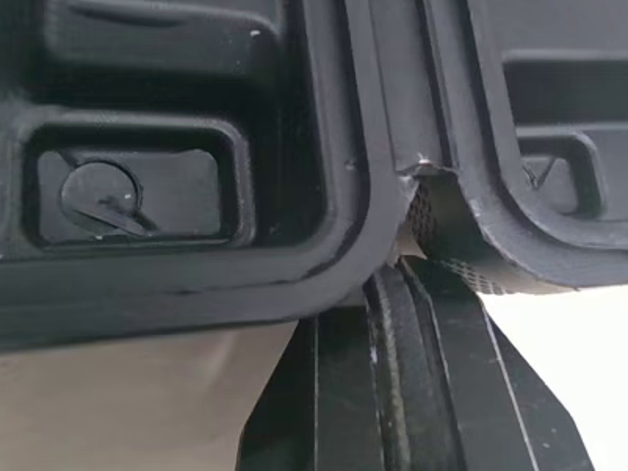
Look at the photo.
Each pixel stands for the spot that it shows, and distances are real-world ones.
How distant is pixel (x=226, y=313) from pixel (x=259, y=241)? -> 2.0 centimetres.
Please identify which of pixel (x=426, y=323) and pixel (x=617, y=163) is nearest the camera. -> Pixel (x=426, y=323).
Judge whether pixel (x=226, y=313) lies more than 3 centimetres away from the camera. -> Yep.
Which is the more faraway one, pixel (x=526, y=204) or pixel (x=602, y=104)? -> Pixel (x=602, y=104).
